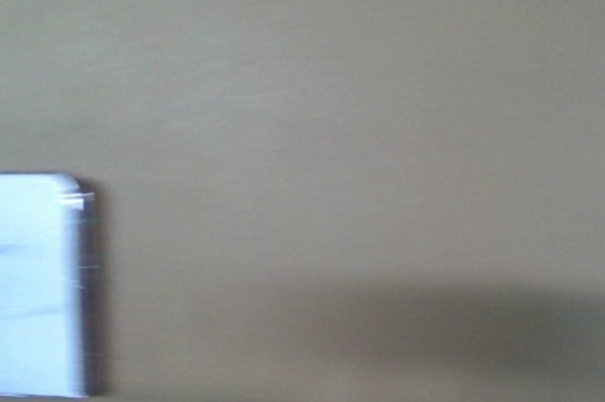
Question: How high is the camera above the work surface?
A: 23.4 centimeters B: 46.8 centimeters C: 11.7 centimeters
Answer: A

